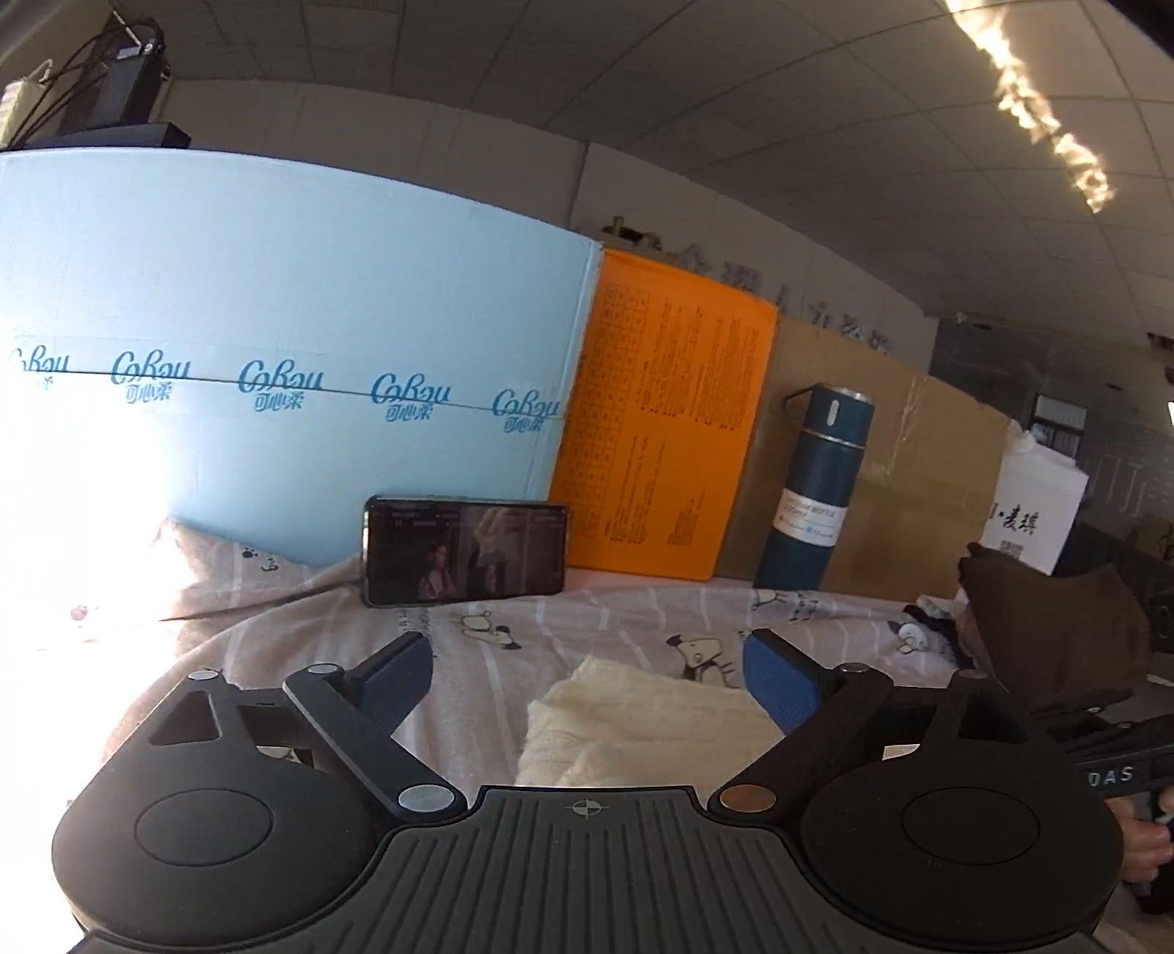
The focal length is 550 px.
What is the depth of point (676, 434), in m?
0.493
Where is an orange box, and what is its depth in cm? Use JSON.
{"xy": [674, 359], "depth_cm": 47.3}
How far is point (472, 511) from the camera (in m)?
0.380
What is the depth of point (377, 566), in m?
0.341
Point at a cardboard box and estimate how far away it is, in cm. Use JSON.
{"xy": [923, 494], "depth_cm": 58.2}
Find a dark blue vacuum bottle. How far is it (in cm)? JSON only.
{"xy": [829, 448], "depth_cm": 45.7}
